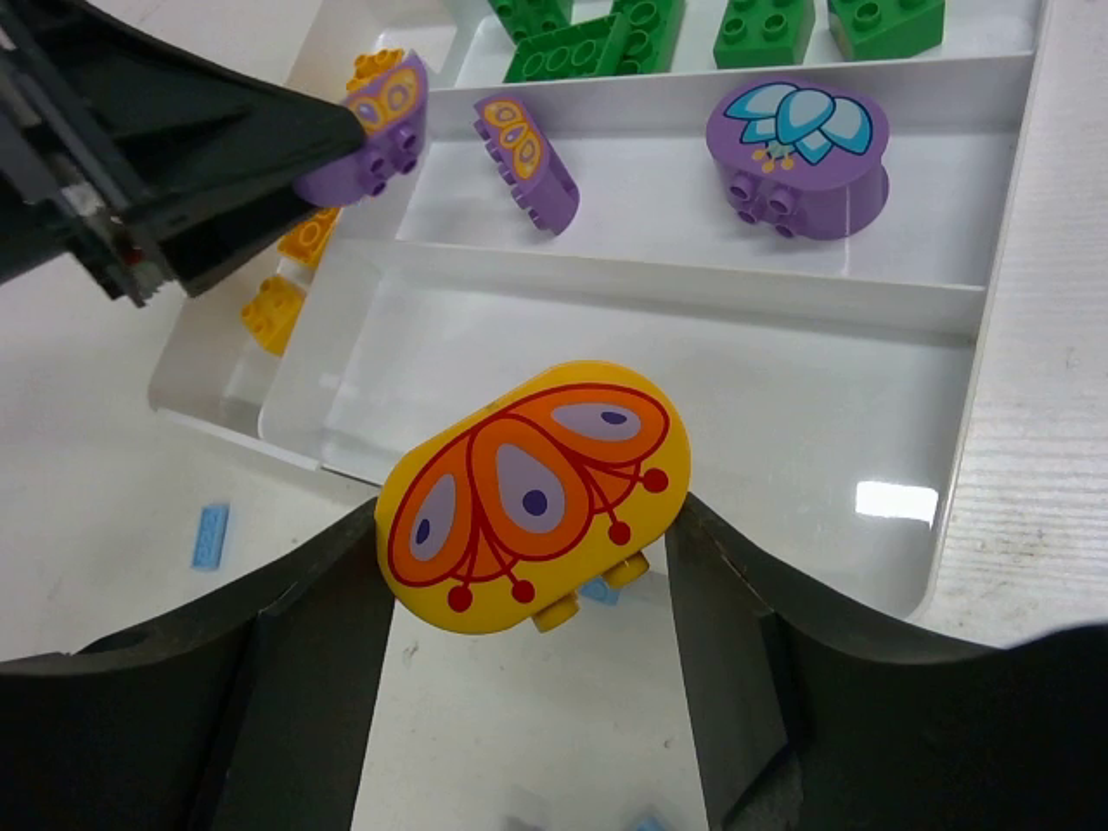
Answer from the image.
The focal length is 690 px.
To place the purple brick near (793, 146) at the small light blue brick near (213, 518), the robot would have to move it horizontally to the left in the image.
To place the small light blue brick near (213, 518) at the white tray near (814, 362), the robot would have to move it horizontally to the right in the image.
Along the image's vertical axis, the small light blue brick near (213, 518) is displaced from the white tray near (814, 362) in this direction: down.
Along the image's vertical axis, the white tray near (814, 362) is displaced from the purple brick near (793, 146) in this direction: down.
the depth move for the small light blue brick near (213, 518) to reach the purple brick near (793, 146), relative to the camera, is closer
